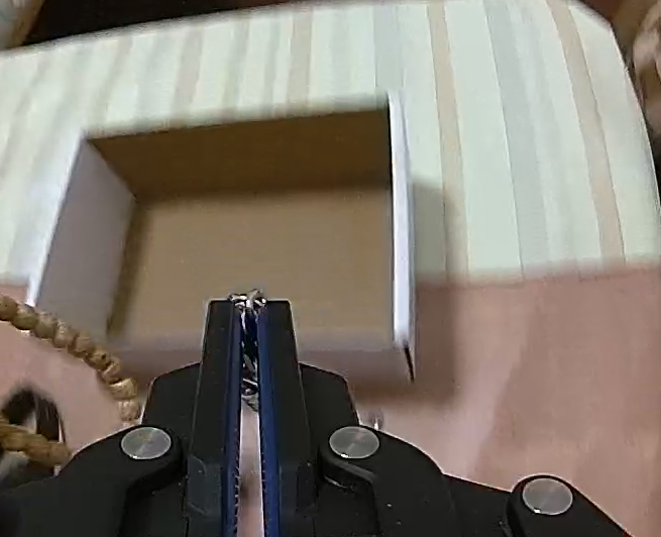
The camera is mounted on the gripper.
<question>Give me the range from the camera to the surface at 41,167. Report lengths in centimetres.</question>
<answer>About 41.0 centimetres</answer>
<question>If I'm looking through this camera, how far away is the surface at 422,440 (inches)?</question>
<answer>About 11.4 inches</answer>
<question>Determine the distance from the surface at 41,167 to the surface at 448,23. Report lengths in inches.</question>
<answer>About 12.0 inches</answer>
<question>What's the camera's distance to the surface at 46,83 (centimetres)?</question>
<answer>About 44.8 centimetres</answer>
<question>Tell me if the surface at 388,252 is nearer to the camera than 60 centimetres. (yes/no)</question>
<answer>Yes</answer>
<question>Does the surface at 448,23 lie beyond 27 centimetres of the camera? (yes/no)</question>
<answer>Yes</answer>
